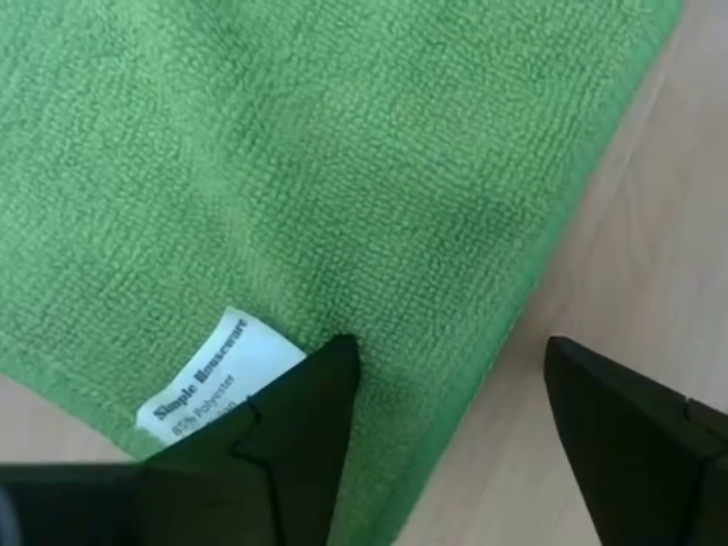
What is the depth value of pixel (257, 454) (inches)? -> 2.4 inches.
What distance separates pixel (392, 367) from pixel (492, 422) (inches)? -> About 1.0 inches.
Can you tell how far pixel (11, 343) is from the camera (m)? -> I'd say 0.106 metres.
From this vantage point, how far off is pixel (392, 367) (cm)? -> Maybe 10.4 centimetres.
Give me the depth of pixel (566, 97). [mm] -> Looks like 90 millimetres.
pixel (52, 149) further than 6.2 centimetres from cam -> yes
